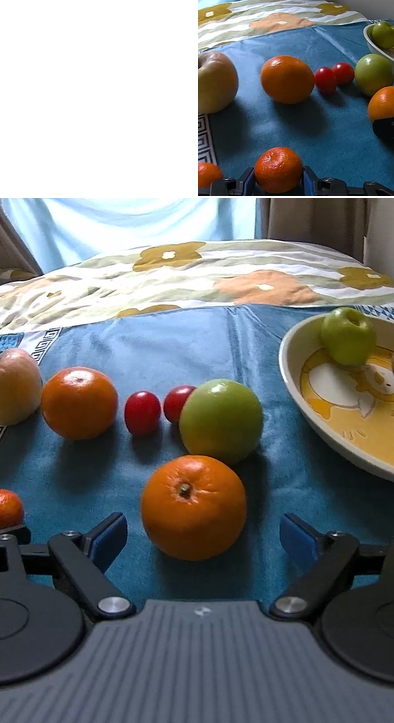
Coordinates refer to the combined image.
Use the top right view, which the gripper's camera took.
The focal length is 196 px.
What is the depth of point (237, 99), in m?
0.241
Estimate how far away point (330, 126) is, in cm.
21.1
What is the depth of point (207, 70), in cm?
18.5
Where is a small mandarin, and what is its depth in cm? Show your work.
Location: (278, 169)
Edges: (254, 170), (303, 170)
Size in the image = 303 - 254 = 49 px
Actual size ~ 3.6 cm
Distance from the camera = focal length * actual size / size in the image = 196 * 3.6 / 49 = 14.4 cm
